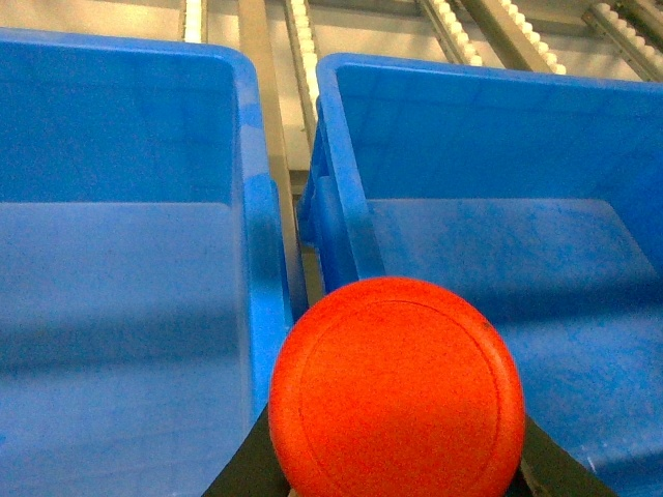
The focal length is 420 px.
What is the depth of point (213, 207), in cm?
40.3
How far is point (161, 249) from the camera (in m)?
0.371
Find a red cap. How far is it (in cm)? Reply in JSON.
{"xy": [396, 388], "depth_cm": 6.5}
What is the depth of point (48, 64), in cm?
26.9
